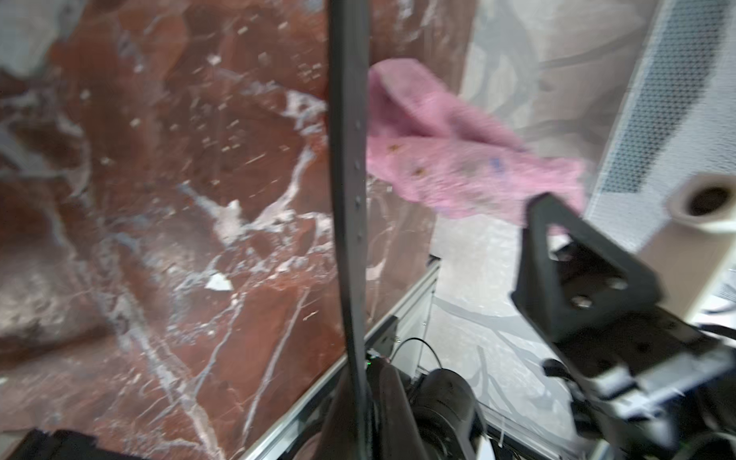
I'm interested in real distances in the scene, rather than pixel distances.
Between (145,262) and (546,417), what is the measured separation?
2.380 ft

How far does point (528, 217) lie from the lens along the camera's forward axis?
0.15 metres

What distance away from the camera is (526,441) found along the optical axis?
1.857 ft

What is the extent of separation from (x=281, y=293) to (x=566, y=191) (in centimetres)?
19.5

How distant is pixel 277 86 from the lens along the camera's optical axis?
15.4 cm

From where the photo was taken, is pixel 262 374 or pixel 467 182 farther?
pixel 262 374

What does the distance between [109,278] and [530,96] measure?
0.56 metres

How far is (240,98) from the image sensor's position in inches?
5.43

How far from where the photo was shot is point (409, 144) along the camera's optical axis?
157 millimetres

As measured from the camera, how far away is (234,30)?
0.419 feet

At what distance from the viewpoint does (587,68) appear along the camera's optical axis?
1.322ft

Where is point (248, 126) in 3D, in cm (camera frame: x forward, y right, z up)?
(14.6, -6.5, 5.2)

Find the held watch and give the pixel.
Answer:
[348, 198]

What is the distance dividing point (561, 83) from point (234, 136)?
503 mm

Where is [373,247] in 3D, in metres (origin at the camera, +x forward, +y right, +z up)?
(0.309, 0.007, -0.019)

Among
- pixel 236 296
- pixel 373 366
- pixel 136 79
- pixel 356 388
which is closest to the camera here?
pixel 356 388

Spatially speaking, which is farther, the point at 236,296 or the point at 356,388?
the point at 236,296

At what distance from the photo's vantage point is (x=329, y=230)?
230 mm
